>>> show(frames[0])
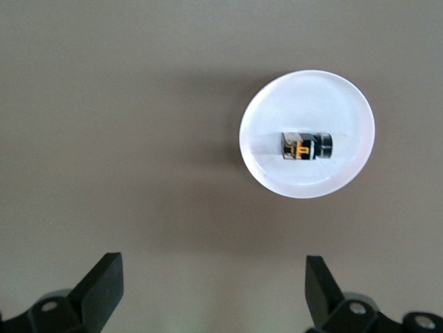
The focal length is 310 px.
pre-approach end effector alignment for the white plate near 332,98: right by 143mm and up by 97mm
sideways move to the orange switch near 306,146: right by 106mm
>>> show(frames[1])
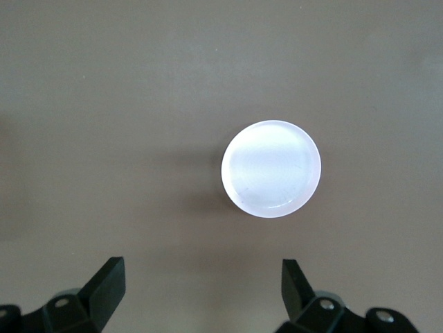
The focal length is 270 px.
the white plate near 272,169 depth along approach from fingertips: 351mm
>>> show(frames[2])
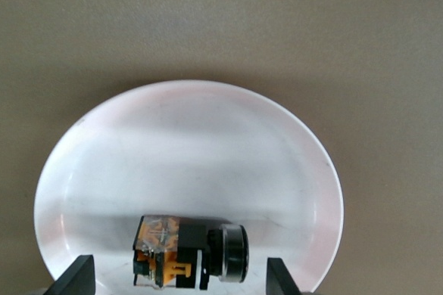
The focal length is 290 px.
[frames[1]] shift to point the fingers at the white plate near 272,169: right by 108mm and up by 17mm
